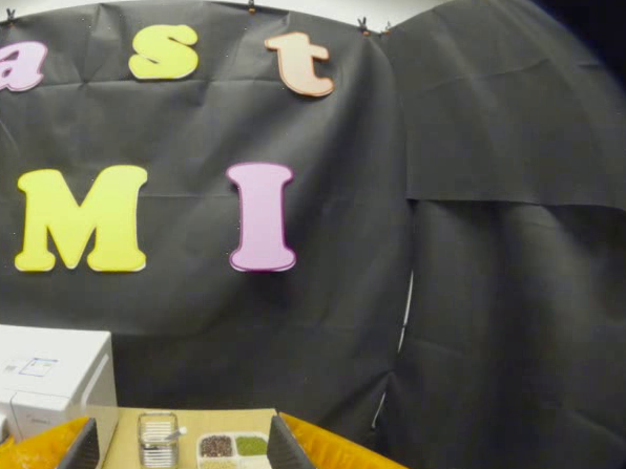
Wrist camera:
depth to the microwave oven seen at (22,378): 29.4 cm
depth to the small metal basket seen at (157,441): 45.5 cm
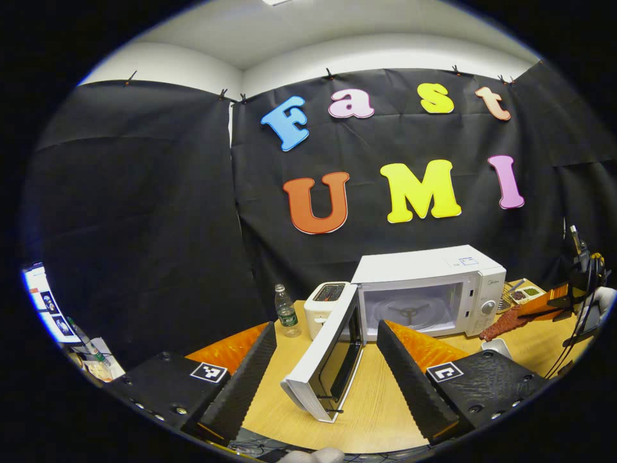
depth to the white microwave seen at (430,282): 38.7 cm
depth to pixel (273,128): 89.6 cm
